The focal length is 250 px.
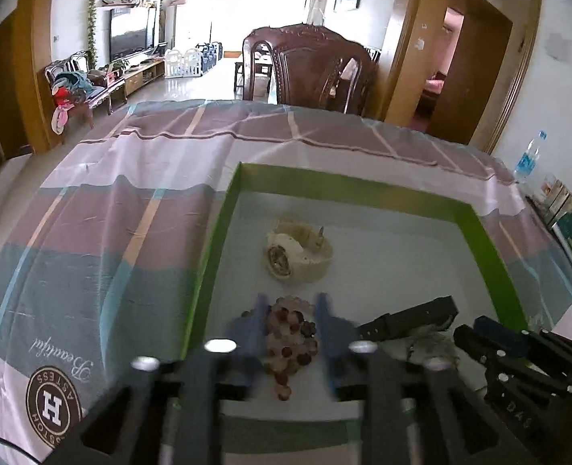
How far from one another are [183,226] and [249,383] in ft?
0.731

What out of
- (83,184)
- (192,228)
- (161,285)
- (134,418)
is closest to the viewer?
(134,418)

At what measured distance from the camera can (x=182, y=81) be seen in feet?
10.890

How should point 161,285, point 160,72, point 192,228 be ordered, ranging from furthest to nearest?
point 160,72
point 192,228
point 161,285

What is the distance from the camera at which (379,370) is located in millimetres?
63

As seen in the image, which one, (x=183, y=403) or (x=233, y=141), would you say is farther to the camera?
(x=233, y=141)

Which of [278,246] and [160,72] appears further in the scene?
[160,72]

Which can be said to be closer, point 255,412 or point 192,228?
point 255,412

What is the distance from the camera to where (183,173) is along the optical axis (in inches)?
12.64

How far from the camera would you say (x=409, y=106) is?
1.815 meters

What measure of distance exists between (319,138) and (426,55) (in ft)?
6.523

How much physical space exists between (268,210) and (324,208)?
0.058 metres

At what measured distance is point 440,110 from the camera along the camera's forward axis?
252.3 centimetres

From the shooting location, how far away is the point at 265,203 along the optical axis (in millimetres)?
252

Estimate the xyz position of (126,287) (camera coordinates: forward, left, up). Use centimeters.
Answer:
(18.8, 14.6, -5.0)

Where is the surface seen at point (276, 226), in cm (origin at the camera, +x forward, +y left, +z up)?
(25.8, 1.0, 0.6)

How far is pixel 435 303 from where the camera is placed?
0.601 feet

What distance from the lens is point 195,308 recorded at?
12.4 centimetres

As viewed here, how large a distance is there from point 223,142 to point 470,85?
10.320ft

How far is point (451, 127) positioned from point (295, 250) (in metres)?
3.269

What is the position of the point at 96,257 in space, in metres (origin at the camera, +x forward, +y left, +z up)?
(0.209, 0.205, -0.025)

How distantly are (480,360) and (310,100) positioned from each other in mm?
883

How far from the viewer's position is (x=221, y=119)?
0.455 meters
